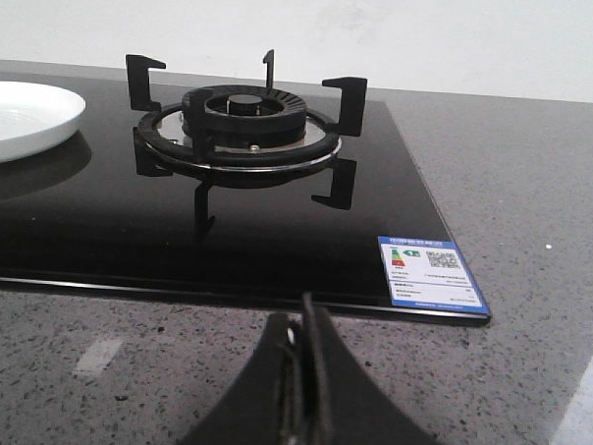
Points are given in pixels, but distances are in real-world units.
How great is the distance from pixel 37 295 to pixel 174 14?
0.519m

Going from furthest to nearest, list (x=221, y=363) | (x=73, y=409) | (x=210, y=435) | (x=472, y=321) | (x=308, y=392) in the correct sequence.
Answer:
(x=472, y=321)
(x=221, y=363)
(x=73, y=409)
(x=308, y=392)
(x=210, y=435)

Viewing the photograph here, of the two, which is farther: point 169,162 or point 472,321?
point 169,162

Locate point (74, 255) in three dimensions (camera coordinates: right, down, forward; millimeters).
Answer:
(-116, 17, 252)

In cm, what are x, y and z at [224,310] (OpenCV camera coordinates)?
(-3.4, 4.2, 23.0)

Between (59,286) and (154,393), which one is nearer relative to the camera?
(154,393)

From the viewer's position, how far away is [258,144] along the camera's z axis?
1.270 feet

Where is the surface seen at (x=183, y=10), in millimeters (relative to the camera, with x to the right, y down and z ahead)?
(-151, -281, 640)

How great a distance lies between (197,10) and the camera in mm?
640

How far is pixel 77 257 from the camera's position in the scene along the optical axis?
0.251m

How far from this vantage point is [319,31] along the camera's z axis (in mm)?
651

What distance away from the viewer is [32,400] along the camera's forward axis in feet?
0.586

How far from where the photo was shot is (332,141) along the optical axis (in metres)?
0.408

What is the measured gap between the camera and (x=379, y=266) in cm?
26.2

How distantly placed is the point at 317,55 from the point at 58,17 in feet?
1.154

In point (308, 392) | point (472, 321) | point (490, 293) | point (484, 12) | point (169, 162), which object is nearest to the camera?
point (308, 392)

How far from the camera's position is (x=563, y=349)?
8.89 inches

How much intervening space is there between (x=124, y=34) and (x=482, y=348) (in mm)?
623

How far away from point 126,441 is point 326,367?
11.5 cm

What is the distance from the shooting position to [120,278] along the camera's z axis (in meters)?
0.239

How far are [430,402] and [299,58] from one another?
0.564 m

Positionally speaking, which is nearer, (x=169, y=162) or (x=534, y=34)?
(x=169, y=162)

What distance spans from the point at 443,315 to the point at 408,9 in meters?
0.524
